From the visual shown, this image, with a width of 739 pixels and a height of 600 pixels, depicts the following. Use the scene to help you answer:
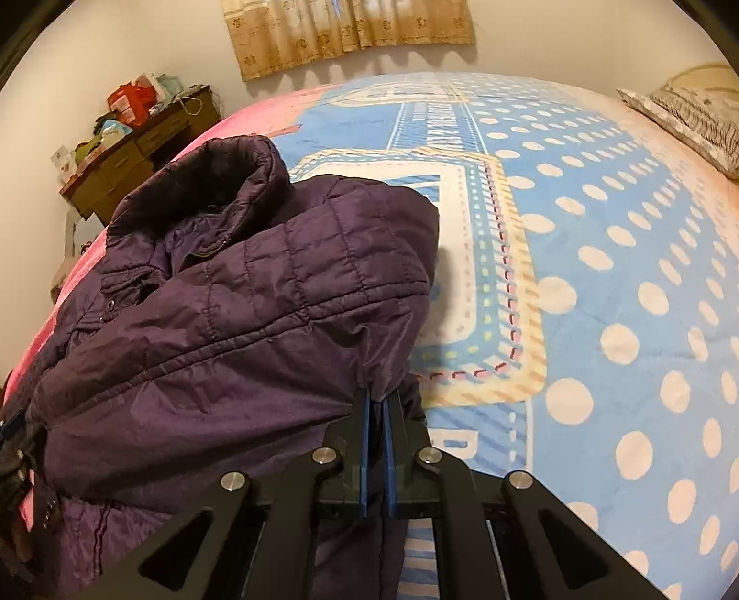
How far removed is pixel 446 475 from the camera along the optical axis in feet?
0.21

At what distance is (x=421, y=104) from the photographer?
0.49 metres

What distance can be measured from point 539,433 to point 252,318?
6.11 inches

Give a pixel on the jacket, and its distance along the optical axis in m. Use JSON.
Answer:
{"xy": [236, 317], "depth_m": 0.130}

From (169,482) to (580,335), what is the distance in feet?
0.86

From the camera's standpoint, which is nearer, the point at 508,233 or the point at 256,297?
the point at 256,297

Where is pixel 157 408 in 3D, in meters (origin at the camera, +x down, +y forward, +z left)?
(0.054, 0.116, 0.111)

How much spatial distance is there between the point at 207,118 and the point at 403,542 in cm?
235.3

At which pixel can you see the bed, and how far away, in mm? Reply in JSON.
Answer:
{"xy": [608, 278], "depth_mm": 171}

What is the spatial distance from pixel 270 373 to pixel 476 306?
12.8 centimetres

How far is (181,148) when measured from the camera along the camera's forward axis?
60.59 inches

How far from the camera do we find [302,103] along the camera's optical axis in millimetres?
698

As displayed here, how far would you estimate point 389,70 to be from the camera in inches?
54.97

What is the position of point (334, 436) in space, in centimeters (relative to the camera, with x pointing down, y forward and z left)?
(4.3, 8.5, 1.1)

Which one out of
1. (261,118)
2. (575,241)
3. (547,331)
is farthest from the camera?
(261,118)

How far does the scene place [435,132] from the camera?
37.6 cm

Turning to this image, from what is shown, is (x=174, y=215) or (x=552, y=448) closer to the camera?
(x=552, y=448)

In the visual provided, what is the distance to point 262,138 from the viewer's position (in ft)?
0.70

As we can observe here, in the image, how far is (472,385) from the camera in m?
0.15
